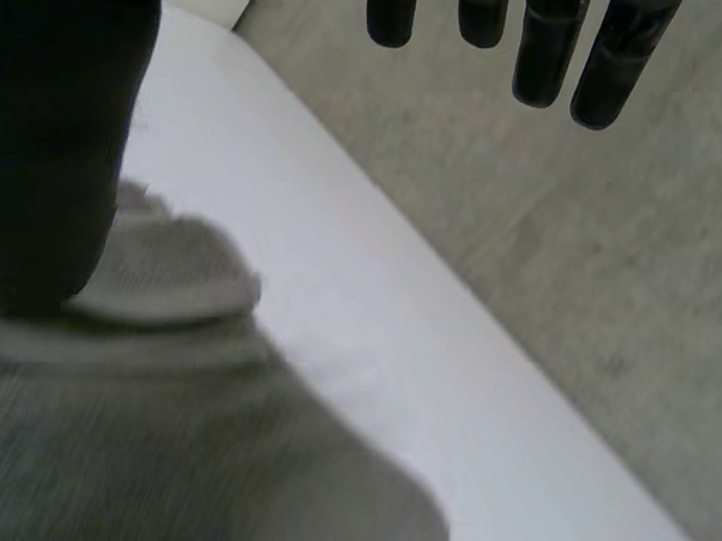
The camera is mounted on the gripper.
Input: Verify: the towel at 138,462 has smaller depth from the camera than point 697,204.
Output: yes
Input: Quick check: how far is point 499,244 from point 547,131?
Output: Approximately 151 mm.
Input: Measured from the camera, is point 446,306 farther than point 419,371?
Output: yes
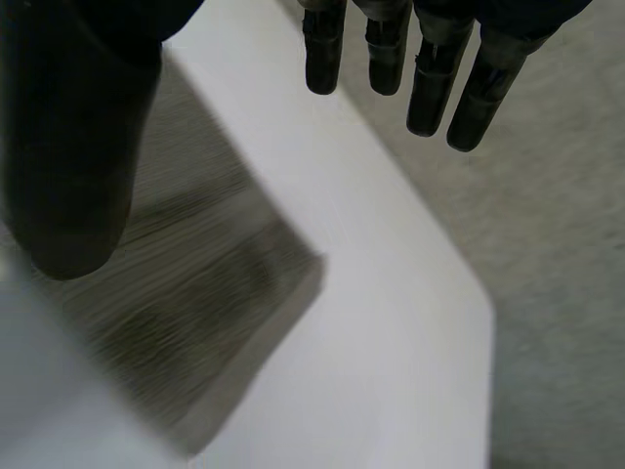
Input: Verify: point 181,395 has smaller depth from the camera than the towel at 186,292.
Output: yes
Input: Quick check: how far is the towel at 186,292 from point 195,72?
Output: Approximately 232 mm.
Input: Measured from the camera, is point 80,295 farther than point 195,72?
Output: no
